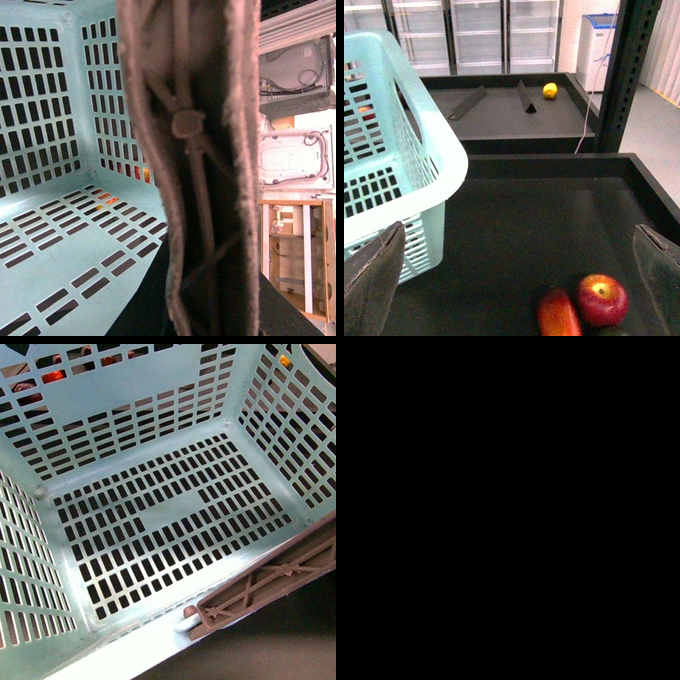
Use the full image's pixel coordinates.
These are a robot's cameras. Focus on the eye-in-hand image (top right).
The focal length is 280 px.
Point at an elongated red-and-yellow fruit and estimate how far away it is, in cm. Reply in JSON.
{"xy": [558, 316], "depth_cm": 42.6}
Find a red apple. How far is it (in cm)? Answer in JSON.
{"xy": [602, 300], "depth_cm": 43.3}
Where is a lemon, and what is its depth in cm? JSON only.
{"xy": [551, 90], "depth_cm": 127.0}
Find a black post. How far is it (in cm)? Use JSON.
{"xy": [625, 70], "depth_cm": 65.9}
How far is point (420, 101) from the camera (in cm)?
24.7
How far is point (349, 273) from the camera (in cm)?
7.2
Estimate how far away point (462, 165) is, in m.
0.202
